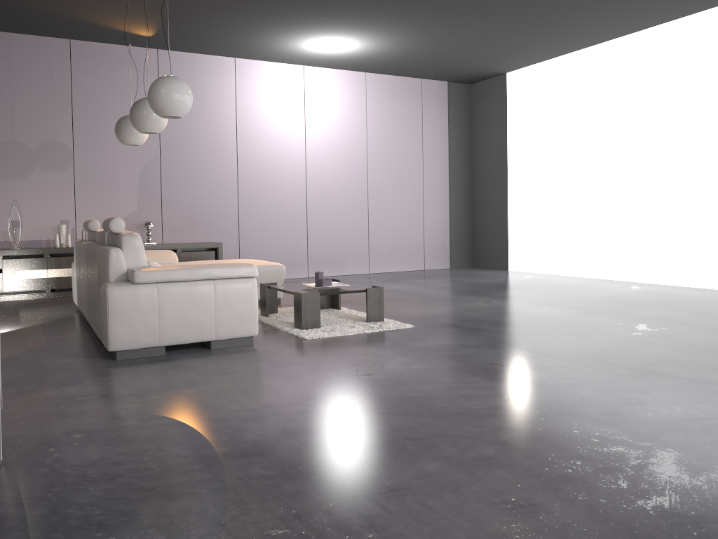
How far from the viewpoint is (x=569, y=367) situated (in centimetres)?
334

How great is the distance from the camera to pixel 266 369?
3.41 m

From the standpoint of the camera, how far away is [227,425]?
2.48 meters

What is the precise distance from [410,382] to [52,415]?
1.63m

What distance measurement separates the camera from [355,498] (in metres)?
1.81

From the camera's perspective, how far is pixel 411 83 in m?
9.62

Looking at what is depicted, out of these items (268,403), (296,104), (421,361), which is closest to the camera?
(268,403)

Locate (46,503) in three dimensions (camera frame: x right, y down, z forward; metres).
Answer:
(-0.91, 0.77, 1.82)

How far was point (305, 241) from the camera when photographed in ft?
28.9

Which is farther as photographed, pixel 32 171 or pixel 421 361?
pixel 32 171

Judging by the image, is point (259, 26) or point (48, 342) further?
point (259, 26)

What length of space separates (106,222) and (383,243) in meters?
5.73

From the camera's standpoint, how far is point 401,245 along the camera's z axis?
9.59 metres

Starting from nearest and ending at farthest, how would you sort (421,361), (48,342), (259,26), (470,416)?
(470,416) < (421,361) < (48,342) < (259,26)

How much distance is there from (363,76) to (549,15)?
318 centimetres

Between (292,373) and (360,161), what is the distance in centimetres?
620

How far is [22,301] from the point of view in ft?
21.9

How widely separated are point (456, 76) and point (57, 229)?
606 cm

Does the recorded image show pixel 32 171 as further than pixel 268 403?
Yes

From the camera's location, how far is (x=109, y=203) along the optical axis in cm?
758

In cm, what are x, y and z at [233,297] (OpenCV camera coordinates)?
(-81, 38, 399)

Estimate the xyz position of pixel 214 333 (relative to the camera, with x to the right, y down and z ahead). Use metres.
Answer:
(-0.92, 0.60, 3.94)

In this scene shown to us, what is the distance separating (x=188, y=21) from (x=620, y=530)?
653 cm
